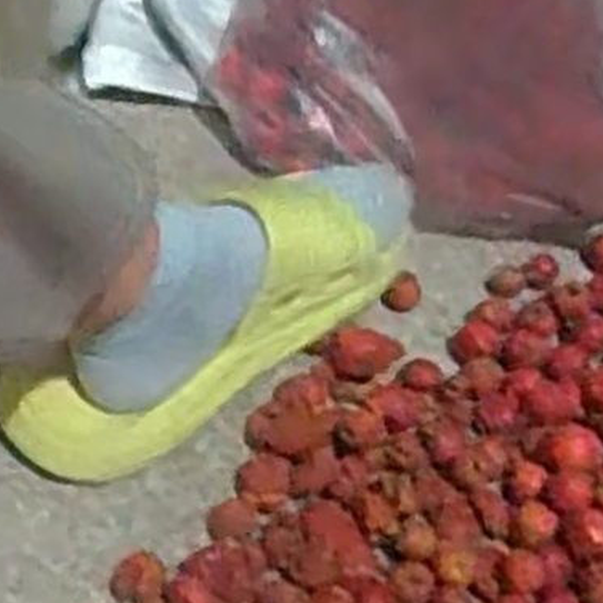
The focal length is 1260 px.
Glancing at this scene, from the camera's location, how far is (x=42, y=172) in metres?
0.46

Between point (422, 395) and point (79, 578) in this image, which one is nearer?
point (79, 578)

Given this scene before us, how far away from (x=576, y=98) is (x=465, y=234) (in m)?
0.11

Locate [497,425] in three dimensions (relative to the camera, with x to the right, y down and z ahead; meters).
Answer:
(0.103, 0.065, 0.660)

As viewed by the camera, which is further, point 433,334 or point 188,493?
point 433,334

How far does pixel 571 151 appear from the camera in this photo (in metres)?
0.71

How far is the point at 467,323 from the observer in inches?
27.82

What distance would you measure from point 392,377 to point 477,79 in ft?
0.57

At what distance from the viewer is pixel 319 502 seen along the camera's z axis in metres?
0.62

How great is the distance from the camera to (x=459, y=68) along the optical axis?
70.3 cm

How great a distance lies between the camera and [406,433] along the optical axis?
65.1 centimetres

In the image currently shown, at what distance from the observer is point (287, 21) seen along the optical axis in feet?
2.41

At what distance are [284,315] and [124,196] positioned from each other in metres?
0.18

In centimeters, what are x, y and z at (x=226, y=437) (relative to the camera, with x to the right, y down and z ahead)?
(-3.8, 6.9, 63.9)

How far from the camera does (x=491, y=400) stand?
67.1 cm

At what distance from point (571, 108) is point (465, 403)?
0.570 feet

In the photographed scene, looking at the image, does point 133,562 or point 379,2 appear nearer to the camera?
point 133,562

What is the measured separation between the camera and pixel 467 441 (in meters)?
0.65

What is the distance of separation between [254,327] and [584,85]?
225 millimetres

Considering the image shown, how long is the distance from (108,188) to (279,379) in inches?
8.11

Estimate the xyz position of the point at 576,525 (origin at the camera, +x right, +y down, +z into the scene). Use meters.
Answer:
(0.136, 0.110, 0.621)
